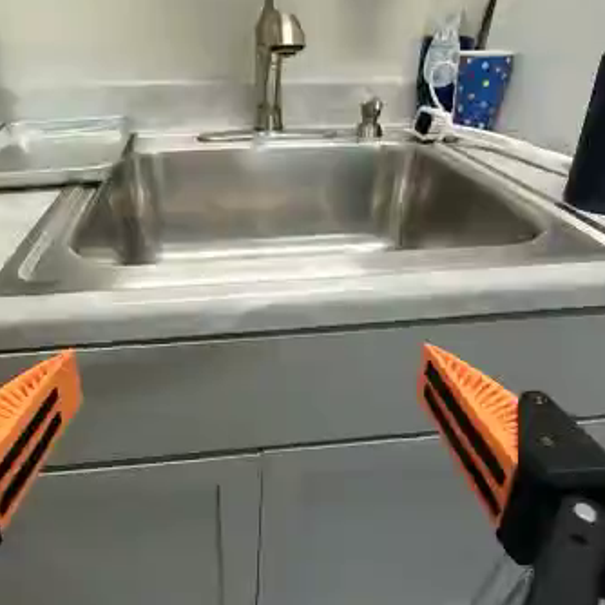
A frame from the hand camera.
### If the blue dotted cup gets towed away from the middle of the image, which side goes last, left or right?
left

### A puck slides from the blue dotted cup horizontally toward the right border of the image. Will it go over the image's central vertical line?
no

